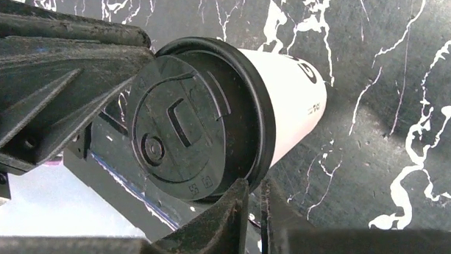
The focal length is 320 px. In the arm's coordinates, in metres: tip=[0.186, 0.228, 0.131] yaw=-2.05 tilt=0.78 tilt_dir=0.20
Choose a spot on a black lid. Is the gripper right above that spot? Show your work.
Black lid: pixel (198, 110)
Going straight down, the gripper lands at: (257, 181)
Offset right in the image ≈ -0.020 m
Offset up in the image ≈ 0.035 m
Image right, in the arm's axes = (cos(yaw), sin(yaw)) = (cos(-2.05), sin(-2.05)) = (-0.461, -0.887)
Image up, in the arm's axes = (-sin(yaw), cos(yaw)) = (0.887, -0.461)
Move = offset right × image right + offset up × image up = -0.020 × (-0.461, -0.887) + 0.035 × (0.887, -0.461) = (0.040, 0.002) m
Target = tip + move = (0.186, 0.228) + (0.040, 0.002) = (0.226, 0.230) m
Distance to move = √(0.040² + 0.002²) = 0.040 m
Lined up (within 0.02 m)? 0.040 ≥ 0.02, so no
